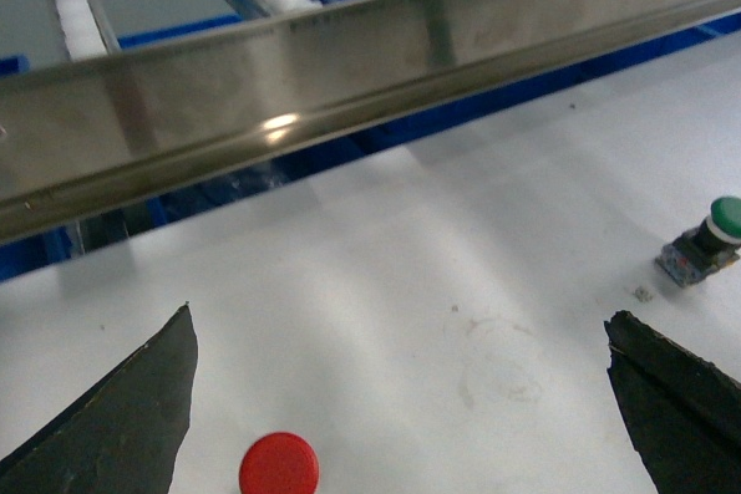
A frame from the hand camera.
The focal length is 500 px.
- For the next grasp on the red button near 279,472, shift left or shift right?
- Left
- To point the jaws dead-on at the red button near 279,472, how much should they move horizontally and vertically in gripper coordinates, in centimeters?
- Left by 4.4 centimeters / down by 15.0 centimeters
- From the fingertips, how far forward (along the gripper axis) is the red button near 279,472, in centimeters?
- Around 6.8 centimeters
